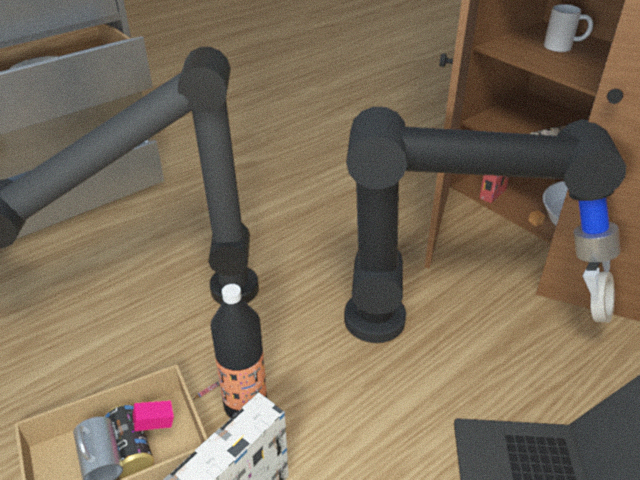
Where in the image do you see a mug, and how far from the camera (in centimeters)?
(97,449), 102.0 centimeters

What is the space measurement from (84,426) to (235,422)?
0.28 m

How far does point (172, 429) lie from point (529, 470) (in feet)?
2.18

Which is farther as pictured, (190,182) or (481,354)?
(190,182)

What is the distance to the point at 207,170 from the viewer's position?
1228 mm

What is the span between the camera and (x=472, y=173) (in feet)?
3.71

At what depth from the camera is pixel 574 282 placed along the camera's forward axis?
55.06 inches

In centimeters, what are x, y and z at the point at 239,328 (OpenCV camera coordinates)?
(-13.7, 15.0, 104.3)

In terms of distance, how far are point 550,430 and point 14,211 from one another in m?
1.07

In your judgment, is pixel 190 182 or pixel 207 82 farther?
pixel 190 182

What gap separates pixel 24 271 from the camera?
1533 millimetres

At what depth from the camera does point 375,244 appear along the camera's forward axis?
3.954ft

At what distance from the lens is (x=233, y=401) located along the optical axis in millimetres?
1153

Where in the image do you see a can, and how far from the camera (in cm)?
(130, 441), 108.1 cm

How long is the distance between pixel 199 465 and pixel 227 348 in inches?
8.31

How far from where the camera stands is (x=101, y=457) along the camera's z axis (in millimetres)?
1012

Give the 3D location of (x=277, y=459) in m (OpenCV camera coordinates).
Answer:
(-0.072, 0.370, 1.035)

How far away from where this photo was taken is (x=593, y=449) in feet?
3.59

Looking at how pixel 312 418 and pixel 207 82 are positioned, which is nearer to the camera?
pixel 207 82
